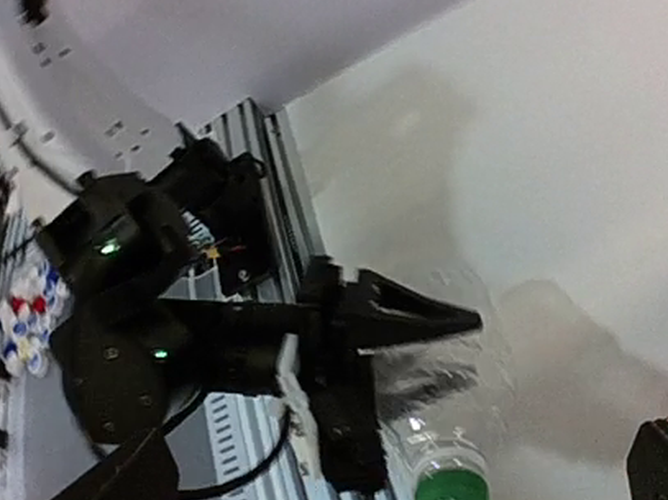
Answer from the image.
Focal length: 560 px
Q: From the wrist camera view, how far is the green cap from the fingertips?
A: about 4.7in
